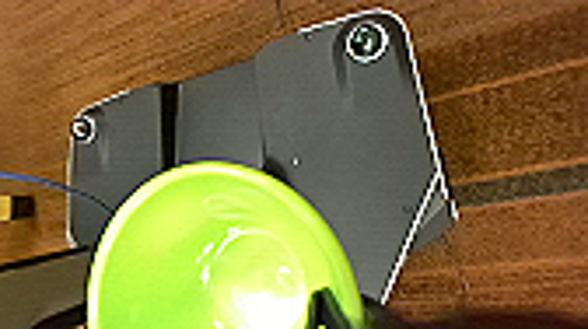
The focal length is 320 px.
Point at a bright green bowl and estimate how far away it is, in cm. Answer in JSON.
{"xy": [222, 257], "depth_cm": 17.1}
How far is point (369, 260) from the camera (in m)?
0.39
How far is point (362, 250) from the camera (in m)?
0.40
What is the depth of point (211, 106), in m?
0.58
